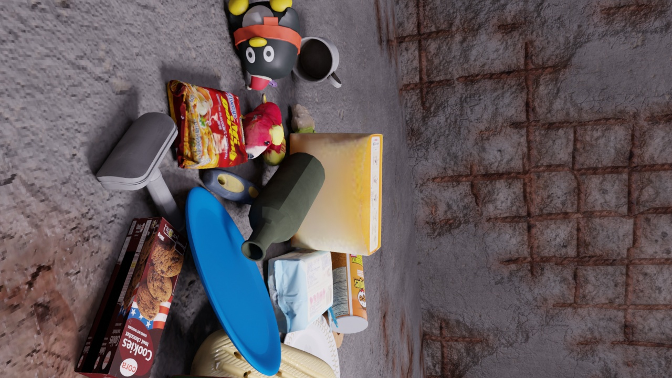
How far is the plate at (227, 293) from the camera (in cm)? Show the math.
Edge pixels: (192, 188), (275, 374)
True size ≈ 23.0 cm
Apparent size = √((275 − 192)² + (374 − 188)²) = 204 px
Focal length ≈ 480 px
Depth = focal length × true size ÷ apparent size = 480 × 23.0 ÷ 204 = 54.1 cm
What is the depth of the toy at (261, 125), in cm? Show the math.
Edge pixels: (264, 93), (272, 165)
True size ≈ 10.5 cm
Apparent size = √((272 − 264)² + (165 − 93)²) = 72 px
Depth = focal length × true size ÷ apparent size = 480 × 10.5 ÷ 72 = 70.0 cm
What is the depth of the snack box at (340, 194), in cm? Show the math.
Edge pixels: (336, 132), (336, 252)
True size ≈ 19.8 cm
Apparent size = 252 − 132 = 120 px
Depth = focal length × true size ÷ apparent size = 480 × 19.8 ÷ 120 = 79.2 cm
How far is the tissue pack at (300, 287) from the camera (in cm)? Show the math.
Edge pixels: (299, 250), (299, 330)
True size ≈ 13.2 cm
Apparent size = 330 − 250 = 80 px
Depth = focal length × true size ÷ apparent size = 480 × 13.2 ÷ 80 = 79.2 cm
